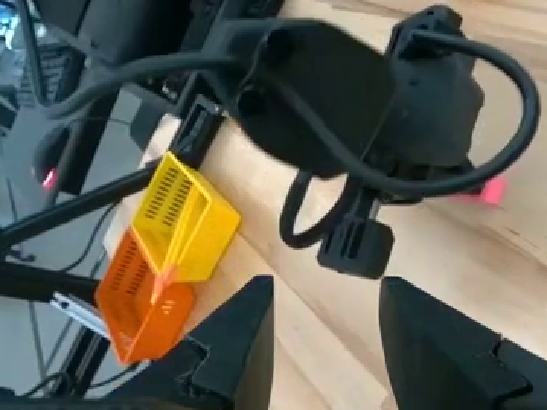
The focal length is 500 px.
I need to move sideways to line up with the small pink eraser at pixel <491, 197>, and the move is 138 mm right.
The approach-axis offset between the TCP and the small pink eraser at pixel <491, 197> is 241 mm.
